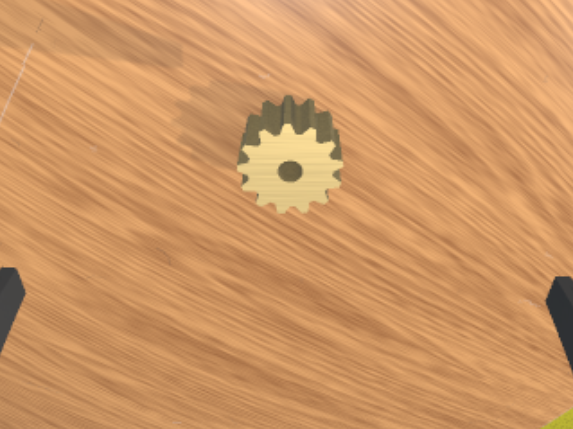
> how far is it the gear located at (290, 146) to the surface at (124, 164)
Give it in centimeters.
6.1 centimeters
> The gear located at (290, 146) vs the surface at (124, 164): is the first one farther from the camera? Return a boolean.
false
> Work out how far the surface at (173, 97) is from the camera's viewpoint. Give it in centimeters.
16.1 centimeters
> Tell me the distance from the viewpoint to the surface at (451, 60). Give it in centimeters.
15.2 centimeters
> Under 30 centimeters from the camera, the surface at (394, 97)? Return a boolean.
true
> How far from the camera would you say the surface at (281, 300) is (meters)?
0.212 meters
